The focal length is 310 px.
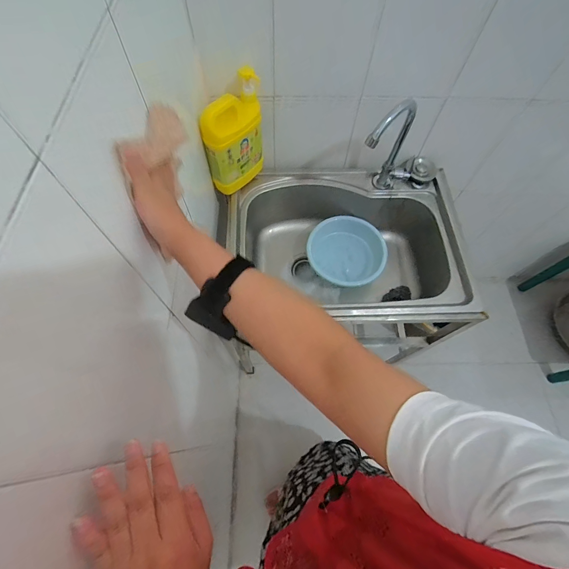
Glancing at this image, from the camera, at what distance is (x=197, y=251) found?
35.7 cm

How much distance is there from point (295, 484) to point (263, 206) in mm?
776

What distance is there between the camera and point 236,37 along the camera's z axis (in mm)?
617

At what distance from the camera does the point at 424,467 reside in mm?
212

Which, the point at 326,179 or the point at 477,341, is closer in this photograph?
the point at 326,179

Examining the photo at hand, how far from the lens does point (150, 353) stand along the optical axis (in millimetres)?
398

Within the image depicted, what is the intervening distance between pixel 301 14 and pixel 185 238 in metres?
0.520

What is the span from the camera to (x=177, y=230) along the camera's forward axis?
355mm

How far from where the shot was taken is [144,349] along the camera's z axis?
1.258ft

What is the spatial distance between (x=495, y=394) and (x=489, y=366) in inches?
5.17

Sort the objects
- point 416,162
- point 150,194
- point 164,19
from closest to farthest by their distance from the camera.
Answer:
point 150,194
point 164,19
point 416,162

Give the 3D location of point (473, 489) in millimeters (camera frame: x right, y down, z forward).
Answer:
(115, 126, 190)

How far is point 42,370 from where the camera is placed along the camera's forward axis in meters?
0.248

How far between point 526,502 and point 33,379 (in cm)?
33.1

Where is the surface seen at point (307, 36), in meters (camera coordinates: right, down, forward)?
(0.046, -0.486, 0.609)

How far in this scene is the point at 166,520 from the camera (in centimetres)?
26.9

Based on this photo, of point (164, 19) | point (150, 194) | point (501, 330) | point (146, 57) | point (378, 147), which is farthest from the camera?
point (501, 330)

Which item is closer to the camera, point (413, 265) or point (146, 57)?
point (146, 57)

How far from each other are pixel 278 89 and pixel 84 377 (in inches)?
27.11

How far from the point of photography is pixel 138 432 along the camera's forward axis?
1.183 feet

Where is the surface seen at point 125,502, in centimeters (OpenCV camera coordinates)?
(-13.6, 18.7, 26.7)

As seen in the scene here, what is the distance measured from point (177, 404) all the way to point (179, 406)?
0.019 meters

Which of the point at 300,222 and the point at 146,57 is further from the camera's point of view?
the point at 300,222
